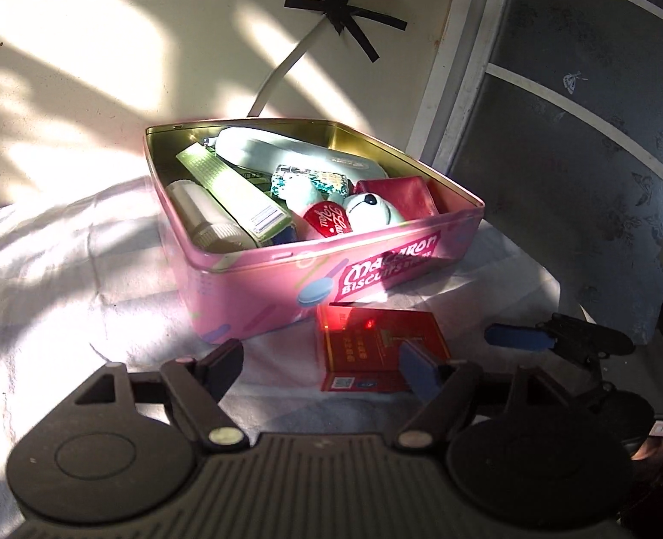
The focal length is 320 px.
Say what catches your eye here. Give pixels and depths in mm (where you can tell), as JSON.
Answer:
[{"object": "white teddy bear", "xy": [367, 211], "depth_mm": 244}, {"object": "dark patterned panel", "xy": [564, 187], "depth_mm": 451}, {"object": "red pouch", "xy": [397, 196]}, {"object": "taped white cable", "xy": [281, 67]}, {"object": "pale case", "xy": [281, 151], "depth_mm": 355}, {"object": "long green box", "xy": [234, 189], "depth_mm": 260}]

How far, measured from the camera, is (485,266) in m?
0.359

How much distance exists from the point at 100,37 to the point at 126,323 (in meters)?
0.340

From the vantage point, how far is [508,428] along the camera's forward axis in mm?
59

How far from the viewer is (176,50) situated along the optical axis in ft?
0.983

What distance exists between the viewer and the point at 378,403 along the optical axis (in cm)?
19.6

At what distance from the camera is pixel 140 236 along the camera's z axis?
0.885 feet

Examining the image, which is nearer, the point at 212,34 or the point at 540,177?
the point at 212,34

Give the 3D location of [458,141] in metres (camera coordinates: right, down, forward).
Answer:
(0.265, -0.265, 0.592)

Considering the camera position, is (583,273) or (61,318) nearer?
(61,318)

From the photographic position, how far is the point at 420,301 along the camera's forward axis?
0.283m

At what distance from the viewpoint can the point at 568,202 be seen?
1.484 feet

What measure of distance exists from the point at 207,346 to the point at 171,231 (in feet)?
0.261

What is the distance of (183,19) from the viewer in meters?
0.273

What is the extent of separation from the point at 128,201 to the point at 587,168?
27.26 inches

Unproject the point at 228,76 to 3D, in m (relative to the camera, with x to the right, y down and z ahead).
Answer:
(-0.138, -0.265, 0.365)

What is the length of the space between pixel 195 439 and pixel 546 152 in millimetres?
634

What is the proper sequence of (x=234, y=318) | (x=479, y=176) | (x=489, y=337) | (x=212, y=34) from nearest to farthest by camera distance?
(x=234, y=318) → (x=489, y=337) → (x=212, y=34) → (x=479, y=176)
